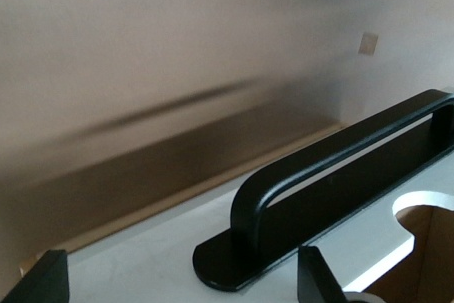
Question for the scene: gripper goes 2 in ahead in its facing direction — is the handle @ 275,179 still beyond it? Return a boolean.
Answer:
false
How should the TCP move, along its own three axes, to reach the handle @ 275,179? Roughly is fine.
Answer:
right by 4 cm; up by 3 cm; forward by 2 cm
